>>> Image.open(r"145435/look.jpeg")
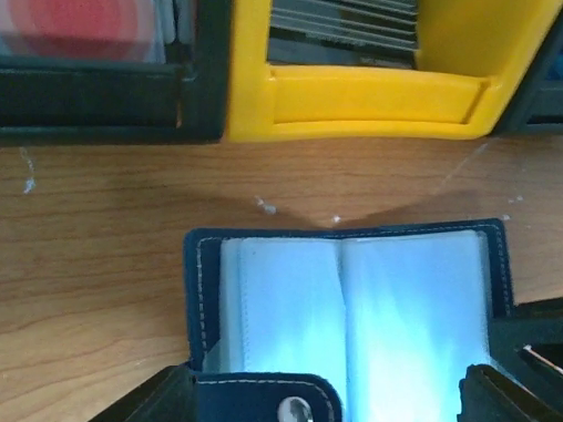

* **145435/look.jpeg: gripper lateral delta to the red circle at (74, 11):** 9.5 cm to the left
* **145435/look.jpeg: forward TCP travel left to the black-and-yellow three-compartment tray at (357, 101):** 9.9 cm
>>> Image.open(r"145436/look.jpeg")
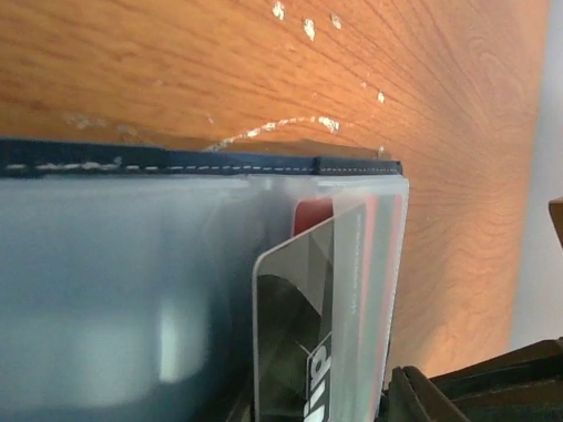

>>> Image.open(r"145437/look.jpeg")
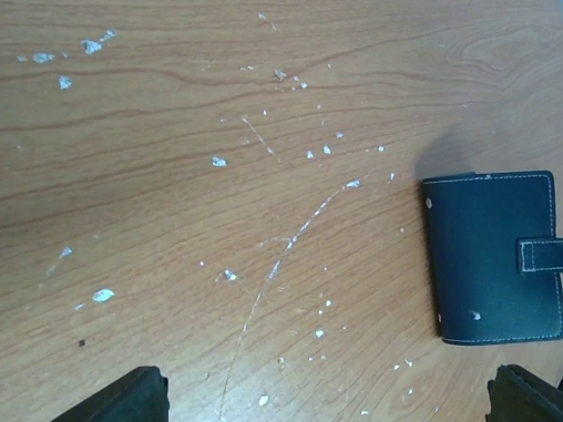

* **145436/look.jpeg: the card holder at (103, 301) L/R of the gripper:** Left
